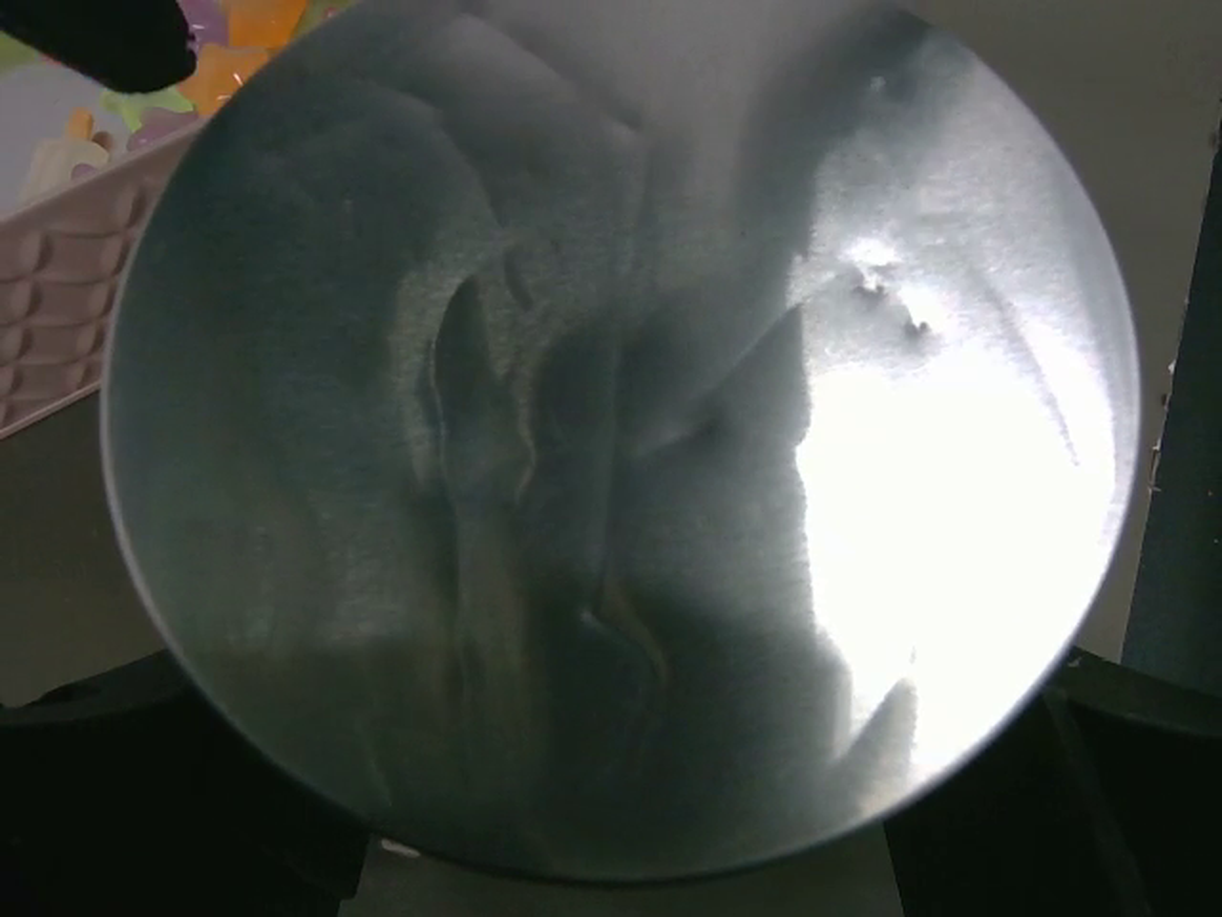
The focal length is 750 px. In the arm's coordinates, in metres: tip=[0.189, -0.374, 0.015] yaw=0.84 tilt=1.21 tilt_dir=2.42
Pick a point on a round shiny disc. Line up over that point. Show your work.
Round shiny disc: pixel (621, 390)
Going straight down, the gripper lands at: (625, 555)
Gap right in the image ≈ 0.003 m
Gap up in the image ≈ -0.007 m, ignoring height (the point only appears above the landing spot because of the viewpoint)
Image right, in the arm's axes = (cos(yaw), sin(yaw)) = (cos(0.84), sin(0.84)) = (0.667, 0.745)
Image up, in the arm's axes = (-sin(yaw), cos(yaw)) = (-0.745, 0.667)
Move = gap right × image right + gap up × image up = 0.003 × (0.667, 0.745) + (-0.007) × (-0.745, 0.667) = (0.007, -0.002) m
New position = tip + move = (0.189, -0.374) + (0.007, -0.002) = (0.196, -0.376) m
Distance to move = √(0.007² + (-0.002)²) = 0.007 m
Lined up before moving (within 0.02 m)? 0.007 < 0.02, so yes
